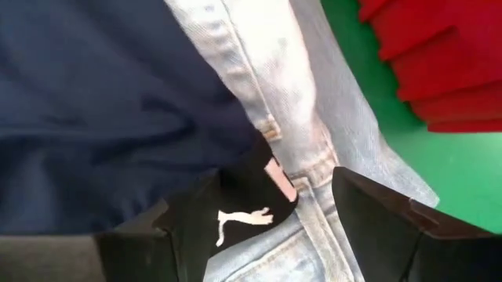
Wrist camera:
1. If the denim waistband @ 302,176 stays put, which way does the navy waistband @ 196,141 go to reach it, right or left? Format: JSON
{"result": "right"}
2. gripper goes 7 centimetres forward, fingertips past the denim waistband @ 302,176? Format: JSON
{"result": true}
